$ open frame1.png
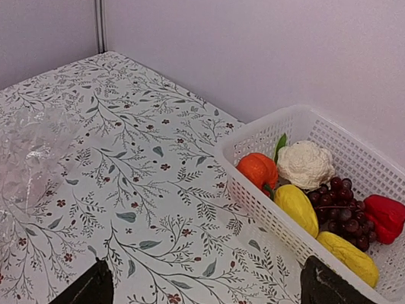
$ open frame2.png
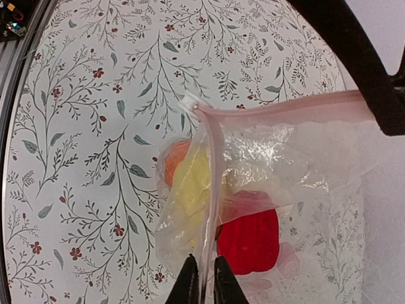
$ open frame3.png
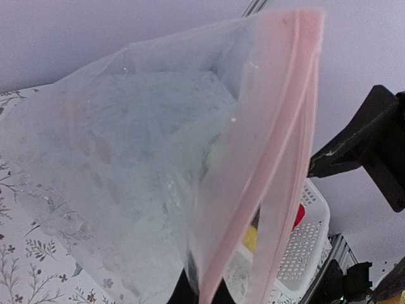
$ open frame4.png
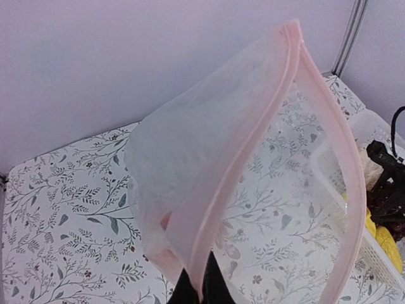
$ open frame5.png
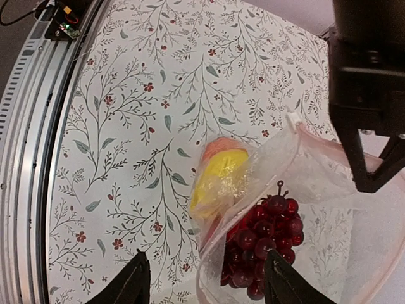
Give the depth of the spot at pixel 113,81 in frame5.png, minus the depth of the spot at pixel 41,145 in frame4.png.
-11.3 cm
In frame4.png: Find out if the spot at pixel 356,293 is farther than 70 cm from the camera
nope
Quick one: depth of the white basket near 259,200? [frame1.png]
30.8 cm
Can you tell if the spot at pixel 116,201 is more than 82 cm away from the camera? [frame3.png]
nope
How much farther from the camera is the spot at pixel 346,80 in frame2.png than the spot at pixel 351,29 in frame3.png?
9.4 cm
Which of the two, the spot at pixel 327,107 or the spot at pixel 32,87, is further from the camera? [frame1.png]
the spot at pixel 32,87
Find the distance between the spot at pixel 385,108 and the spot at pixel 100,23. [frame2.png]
44.6 cm
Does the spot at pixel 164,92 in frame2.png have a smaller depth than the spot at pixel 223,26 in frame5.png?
yep
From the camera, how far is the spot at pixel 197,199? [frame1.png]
42.9 cm
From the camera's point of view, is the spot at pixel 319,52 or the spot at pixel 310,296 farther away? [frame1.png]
the spot at pixel 319,52
